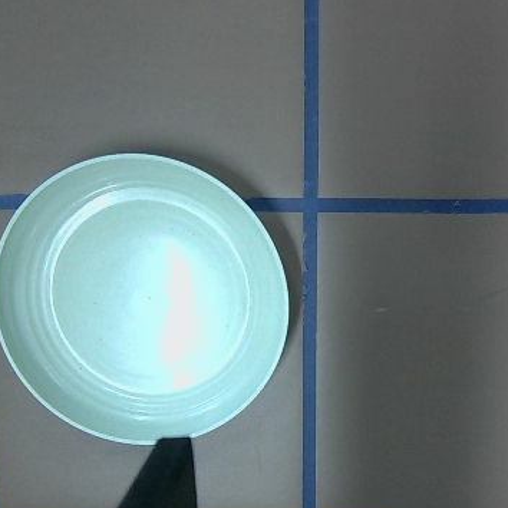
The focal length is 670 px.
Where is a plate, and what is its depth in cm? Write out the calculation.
Position in the image: (141, 297)
Edge pixels: (140, 154), (140, 444)
Size in pixels = 444 - 154 = 290 px
True size ≈ 19.7 cm
Distance = focal length * true size / size in pixels = 670 * 19.7 / 290 = 45.5 cm
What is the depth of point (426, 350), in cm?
47.7
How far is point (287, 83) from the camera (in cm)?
44.2
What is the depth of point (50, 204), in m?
0.441
